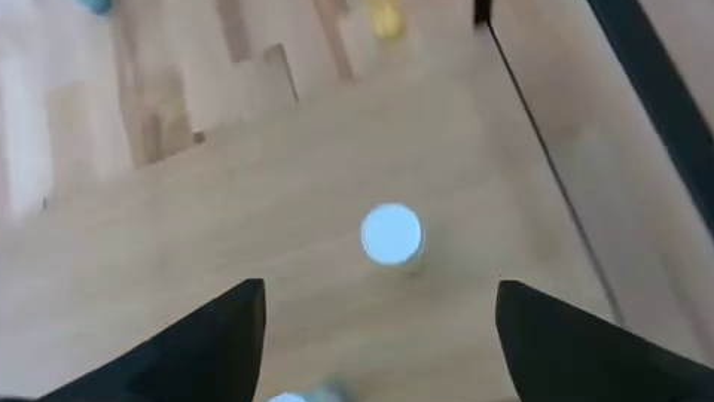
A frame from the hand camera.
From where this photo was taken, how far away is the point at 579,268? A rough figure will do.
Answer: About 24 cm.
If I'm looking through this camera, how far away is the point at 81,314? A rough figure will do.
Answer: About 30 cm.
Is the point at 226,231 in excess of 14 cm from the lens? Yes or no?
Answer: Yes.
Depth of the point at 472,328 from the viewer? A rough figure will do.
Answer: About 25 cm.
